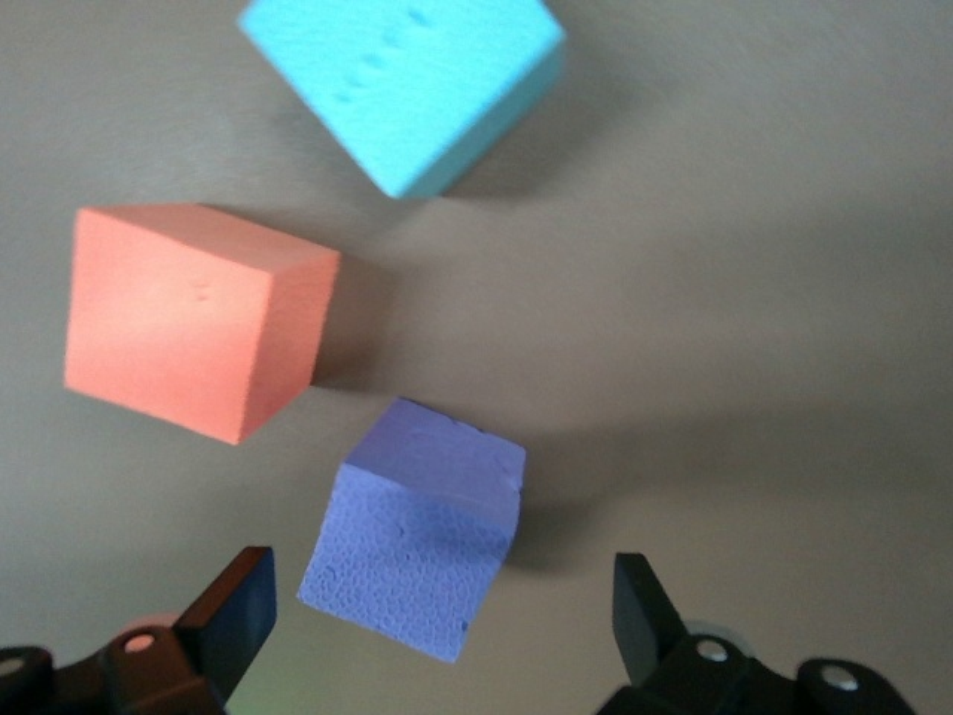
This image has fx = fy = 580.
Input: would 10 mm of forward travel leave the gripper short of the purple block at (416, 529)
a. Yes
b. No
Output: a.
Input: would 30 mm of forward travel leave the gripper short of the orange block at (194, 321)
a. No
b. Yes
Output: a.
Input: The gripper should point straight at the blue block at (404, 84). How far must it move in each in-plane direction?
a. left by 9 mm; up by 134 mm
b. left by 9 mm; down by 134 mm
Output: a.
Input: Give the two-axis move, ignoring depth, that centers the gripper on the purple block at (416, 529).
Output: Left by 11 mm; up by 7 mm
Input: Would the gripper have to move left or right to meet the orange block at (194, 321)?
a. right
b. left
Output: b.
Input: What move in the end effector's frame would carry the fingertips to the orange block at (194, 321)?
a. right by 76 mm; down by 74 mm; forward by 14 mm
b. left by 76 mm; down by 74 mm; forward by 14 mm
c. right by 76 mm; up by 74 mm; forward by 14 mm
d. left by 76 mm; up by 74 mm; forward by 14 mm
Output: d.
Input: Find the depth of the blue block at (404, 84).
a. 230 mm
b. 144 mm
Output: b.
